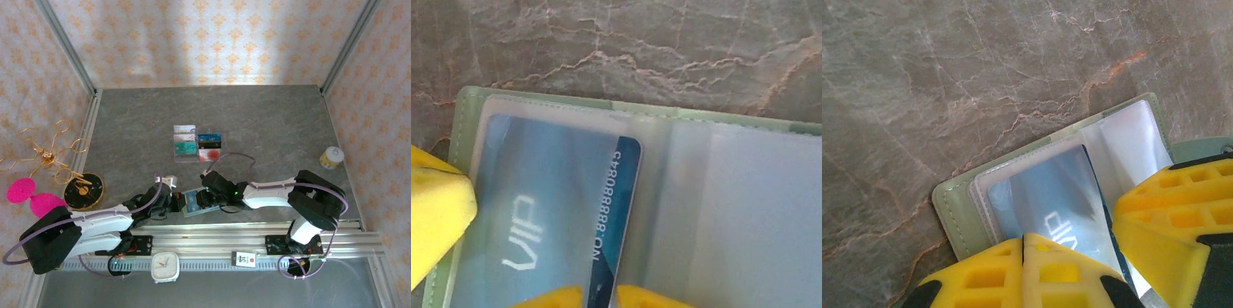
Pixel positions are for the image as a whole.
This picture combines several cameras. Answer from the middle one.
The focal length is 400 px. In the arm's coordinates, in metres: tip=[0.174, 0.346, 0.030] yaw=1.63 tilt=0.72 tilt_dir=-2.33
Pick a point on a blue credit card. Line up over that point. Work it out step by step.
Blue credit card: at (544, 209)
Spot straight below the gripper: (617, 296)
Gap right in the picture: about -0.024 m
Gap up in the picture: about 0.020 m
Picture right, in the arm's axes = (cos(yaw), sin(yaw)) = (cos(1.63), sin(1.63)) = (-0.059, 0.998)
Picture up, in the arm's axes = (-sin(yaw), cos(yaw)) = (-0.998, -0.059)
Move = gap right * picture right + gap up * picture up = -0.024 * (-0.059, 0.998) + 0.020 * (-0.998, -0.059) = (-0.019, -0.025) m
Target = tip + move = (0.174, 0.346) + (-0.019, -0.025) = (0.155, 0.321) m
Distance to move = sqrt((-0.019)^2 + (-0.025)^2) = 0.031 m
Lined up before moving (within 0.02 m)? 0.031 >= 0.02, so no
